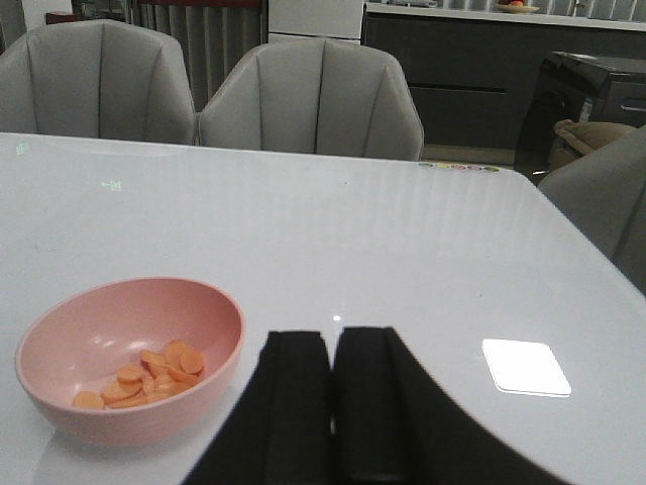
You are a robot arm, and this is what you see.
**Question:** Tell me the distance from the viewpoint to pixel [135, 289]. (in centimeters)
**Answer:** Approx. 36.5 centimetres.

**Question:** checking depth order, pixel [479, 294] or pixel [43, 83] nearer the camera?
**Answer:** Pixel [479, 294].

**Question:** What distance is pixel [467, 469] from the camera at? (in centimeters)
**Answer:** Approx. 6.9 centimetres.

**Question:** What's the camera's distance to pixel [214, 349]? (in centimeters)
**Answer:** Approx. 36.4 centimetres.

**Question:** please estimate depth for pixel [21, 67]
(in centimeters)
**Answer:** Approx. 108.0 centimetres.

